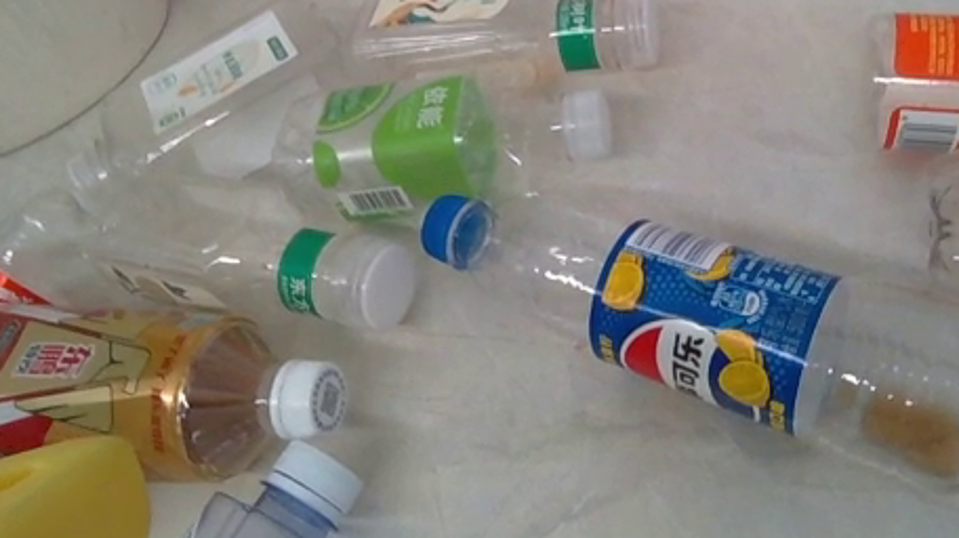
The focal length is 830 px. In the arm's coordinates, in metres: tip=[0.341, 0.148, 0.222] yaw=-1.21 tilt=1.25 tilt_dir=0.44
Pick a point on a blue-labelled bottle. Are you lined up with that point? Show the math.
Blue-labelled bottle: at (894, 377)
Where the gripper would land, going straight down: below the image
Gap right in the image ≈ 0.072 m
Gap up in the image ≈ 0.091 m
Image right, in the arm's axes = (cos(yaw), sin(yaw)) = (cos(-1.21), sin(-1.21)) = (0.353, -0.936)
Image up, in the arm's axes = (-sin(yaw), cos(yaw)) = (0.936, 0.353)
Move = gap right * image right + gap up * image up = 0.072 * (0.353, -0.936) + 0.091 * (0.936, 0.353) = (0.111, -0.035) m
New position = tip + move = (0.341, 0.148) + (0.111, -0.035) = (0.452, 0.113) m
Distance to move = sqrt(0.111^2 + (-0.035)^2) = 0.116 m
Lined up (within 0.02 m)? 0.116 >= 0.02, so no
